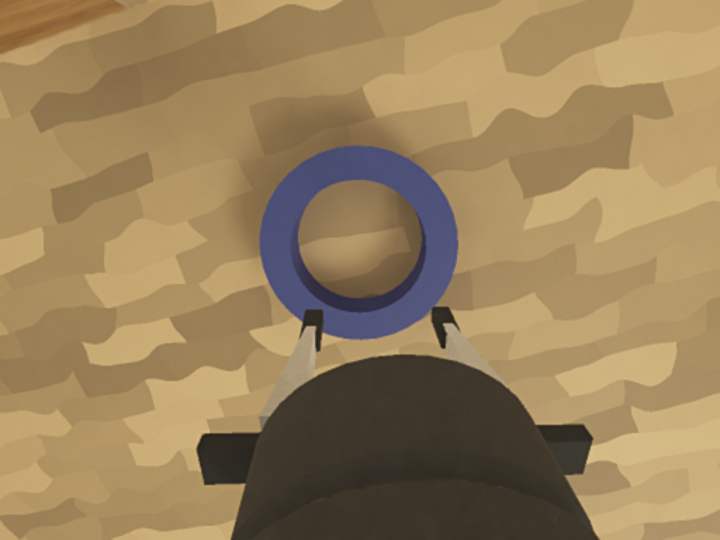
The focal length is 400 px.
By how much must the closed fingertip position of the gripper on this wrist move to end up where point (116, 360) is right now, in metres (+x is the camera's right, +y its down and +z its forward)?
(-0.176, 0.043, 0.100)

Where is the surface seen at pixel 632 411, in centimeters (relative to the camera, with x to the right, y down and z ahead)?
(18.5, 9.6, 27.4)

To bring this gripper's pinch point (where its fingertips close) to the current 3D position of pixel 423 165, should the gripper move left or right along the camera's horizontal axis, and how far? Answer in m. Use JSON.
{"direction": "right", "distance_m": 0.030}

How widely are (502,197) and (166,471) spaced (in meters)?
0.308

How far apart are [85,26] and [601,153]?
0.968ft

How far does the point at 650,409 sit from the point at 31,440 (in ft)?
1.453

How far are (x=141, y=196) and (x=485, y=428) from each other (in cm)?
24.4

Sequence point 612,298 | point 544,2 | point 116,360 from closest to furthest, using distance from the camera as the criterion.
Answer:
1. point 544,2
2. point 612,298
3. point 116,360

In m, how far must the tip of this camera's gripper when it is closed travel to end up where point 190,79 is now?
0.170

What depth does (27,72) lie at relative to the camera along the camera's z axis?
227 mm

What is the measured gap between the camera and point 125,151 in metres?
0.237

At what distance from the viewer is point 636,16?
0.209 m

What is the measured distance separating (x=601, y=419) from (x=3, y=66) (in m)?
0.430

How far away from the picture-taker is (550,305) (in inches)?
10.04

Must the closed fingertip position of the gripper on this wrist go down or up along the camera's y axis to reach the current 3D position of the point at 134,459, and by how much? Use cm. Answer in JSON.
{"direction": "down", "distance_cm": 12.1}

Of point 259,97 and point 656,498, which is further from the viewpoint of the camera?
point 656,498

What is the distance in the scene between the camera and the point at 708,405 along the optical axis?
0.271 meters

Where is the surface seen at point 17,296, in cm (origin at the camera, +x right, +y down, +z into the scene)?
(-22.6, 1.7, 26.6)

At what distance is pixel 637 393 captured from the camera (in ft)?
0.886

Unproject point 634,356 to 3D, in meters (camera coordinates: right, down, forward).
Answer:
(0.180, 0.056, 0.263)

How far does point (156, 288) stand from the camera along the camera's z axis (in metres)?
0.261

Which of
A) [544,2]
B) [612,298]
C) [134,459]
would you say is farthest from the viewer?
[134,459]

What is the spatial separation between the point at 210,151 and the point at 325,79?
7.9 centimetres

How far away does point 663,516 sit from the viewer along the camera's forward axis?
298 mm

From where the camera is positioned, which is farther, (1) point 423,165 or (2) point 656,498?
(2) point 656,498

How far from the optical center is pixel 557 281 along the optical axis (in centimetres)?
25.0
